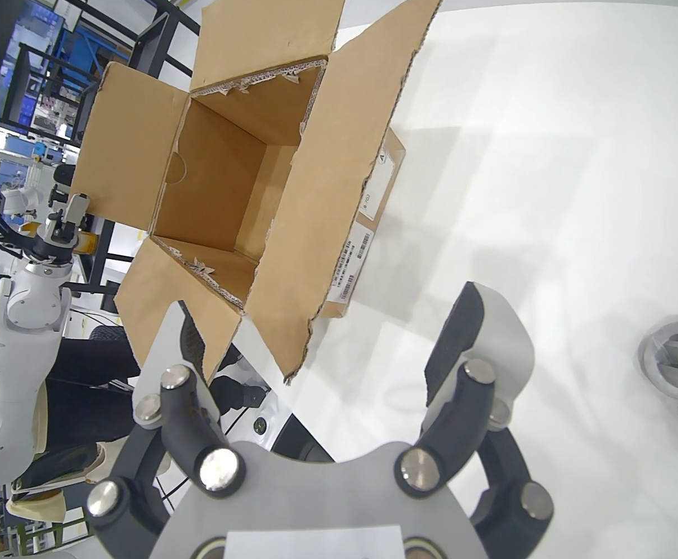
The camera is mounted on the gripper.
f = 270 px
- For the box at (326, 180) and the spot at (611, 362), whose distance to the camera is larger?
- The spot at (611, 362).
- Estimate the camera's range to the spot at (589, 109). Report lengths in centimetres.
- 23.4 cm.
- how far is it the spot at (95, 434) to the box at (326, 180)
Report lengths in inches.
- 38.4 in.
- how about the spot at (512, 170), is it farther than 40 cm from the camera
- No.
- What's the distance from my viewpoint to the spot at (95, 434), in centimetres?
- 69.4 cm.
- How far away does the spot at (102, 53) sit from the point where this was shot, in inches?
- 82.0 in.
